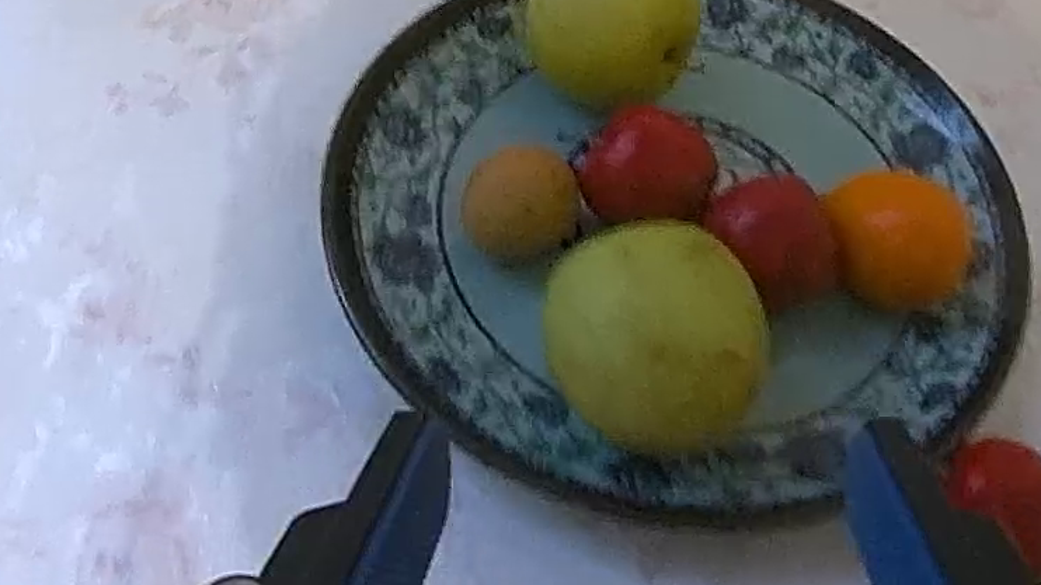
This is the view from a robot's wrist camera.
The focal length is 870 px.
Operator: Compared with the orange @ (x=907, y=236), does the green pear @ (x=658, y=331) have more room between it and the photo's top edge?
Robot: yes
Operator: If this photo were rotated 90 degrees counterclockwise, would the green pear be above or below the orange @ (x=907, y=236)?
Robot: below
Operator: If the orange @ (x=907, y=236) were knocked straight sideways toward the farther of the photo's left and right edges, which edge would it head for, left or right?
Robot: left
